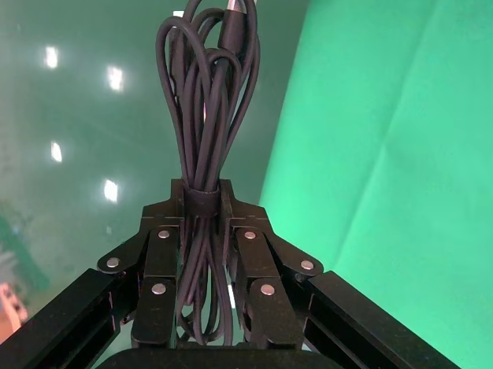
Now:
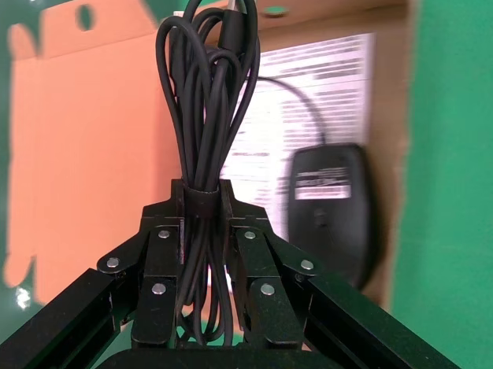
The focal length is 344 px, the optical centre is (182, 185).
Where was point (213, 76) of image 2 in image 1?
moved
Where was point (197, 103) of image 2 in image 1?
moved
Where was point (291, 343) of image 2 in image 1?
on the gripper
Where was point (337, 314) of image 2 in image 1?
on the gripper
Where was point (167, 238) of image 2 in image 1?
on the gripper
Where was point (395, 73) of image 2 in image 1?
out of view
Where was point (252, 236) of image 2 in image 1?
on the gripper
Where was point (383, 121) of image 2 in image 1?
out of view
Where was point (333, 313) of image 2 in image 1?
on the gripper
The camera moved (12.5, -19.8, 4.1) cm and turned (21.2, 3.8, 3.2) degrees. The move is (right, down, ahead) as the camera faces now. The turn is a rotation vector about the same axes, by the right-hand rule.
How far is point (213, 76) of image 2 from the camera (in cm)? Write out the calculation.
In image 1: it moved, so can't triangulate
Depth ~ 13.6 cm
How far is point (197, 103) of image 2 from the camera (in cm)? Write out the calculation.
In image 1: it moved, so can't triangulate
Depth ~ 14.0 cm
